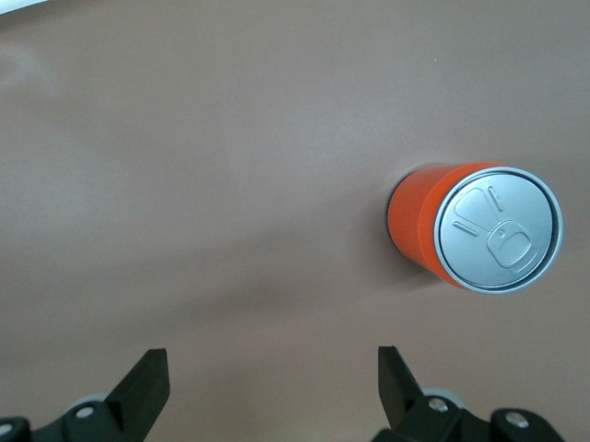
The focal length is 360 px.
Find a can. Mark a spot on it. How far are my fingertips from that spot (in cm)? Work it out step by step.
Where the fingertips would meet: at (273, 352), depth ≈ 16.4 cm
Can: at (480, 225), depth ≈ 44.9 cm
Forward = object depth - fingertip depth = 44.9 - 16.4 = 28.5 cm
Right of the fingertips ≈ 24.3 cm
Down from the fingertips ≈ -5.6 cm
Total distance = √(forward² + right² + down²) = √(28.5² + 24.3² + (-5.6)²) = 37.9 cm
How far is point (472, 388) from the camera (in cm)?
69.4
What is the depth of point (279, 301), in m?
0.67
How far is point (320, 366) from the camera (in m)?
0.69
